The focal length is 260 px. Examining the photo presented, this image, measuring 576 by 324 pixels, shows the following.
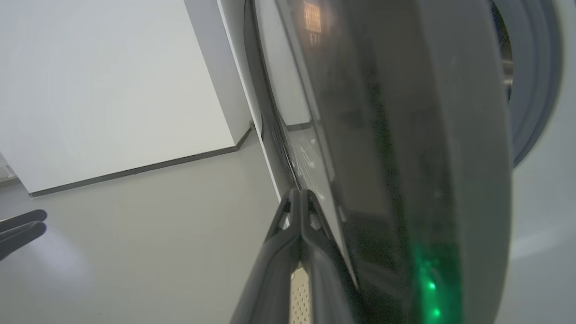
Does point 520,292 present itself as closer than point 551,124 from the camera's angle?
No

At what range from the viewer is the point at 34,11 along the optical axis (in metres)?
1.222

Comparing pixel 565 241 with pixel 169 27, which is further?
pixel 169 27

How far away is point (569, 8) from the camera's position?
0.153 m

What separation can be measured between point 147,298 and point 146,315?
5.8 centimetres

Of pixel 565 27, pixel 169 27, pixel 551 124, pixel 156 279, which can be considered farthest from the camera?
pixel 169 27

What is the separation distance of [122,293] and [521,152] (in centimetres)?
94.0

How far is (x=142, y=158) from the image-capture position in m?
1.576

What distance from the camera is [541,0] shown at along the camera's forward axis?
0.530 feet

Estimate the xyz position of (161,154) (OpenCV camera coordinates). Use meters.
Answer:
(-0.765, -0.046, 1.550)

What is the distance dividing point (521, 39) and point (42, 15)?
1.906m

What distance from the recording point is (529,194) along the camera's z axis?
0.227 meters

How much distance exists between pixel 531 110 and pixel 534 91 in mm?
16

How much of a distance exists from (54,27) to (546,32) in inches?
73.80

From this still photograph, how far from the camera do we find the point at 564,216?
8.12 inches

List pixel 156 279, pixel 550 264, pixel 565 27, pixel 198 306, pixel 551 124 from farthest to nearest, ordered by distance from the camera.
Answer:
1. pixel 156 279
2. pixel 198 306
3. pixel 550 264
4. pixel 551 124
5. pixel 565 27

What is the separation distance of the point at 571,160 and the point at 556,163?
0.010 meters

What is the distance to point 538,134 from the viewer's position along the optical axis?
203mm

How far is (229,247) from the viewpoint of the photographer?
2.581ft

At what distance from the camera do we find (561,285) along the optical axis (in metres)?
0.221

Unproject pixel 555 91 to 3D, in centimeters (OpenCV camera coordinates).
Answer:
(20.6, -5.4, 18.1)

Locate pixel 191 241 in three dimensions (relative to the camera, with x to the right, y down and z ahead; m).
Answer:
(-0.324, 0.267, 0.865)

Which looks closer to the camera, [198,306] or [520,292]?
[520,292]
